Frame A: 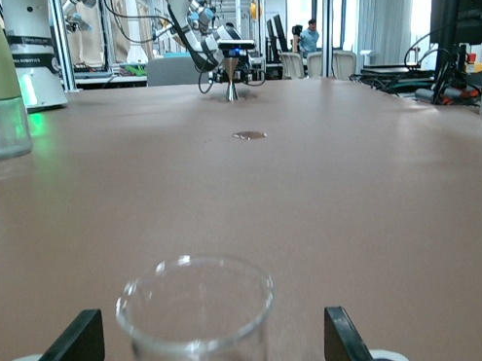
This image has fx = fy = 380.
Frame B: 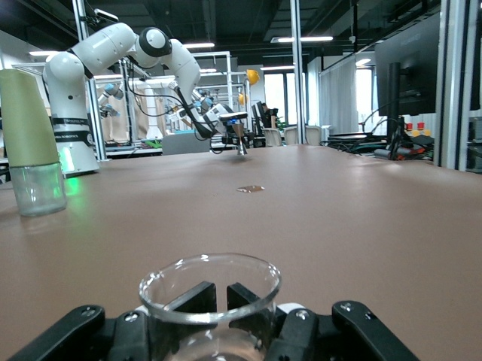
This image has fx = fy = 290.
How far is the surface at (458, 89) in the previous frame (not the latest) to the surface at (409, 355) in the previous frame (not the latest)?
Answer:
About 37.3 in
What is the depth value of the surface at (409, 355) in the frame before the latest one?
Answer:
About 6.6 in
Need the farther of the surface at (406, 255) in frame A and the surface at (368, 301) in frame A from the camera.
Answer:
The surface at (406, 255) in frame A
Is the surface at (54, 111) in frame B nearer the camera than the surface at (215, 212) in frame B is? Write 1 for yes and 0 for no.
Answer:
0
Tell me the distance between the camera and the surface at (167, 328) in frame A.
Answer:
About 7.6 in
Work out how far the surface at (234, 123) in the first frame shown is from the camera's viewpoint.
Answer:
About 29.2 in
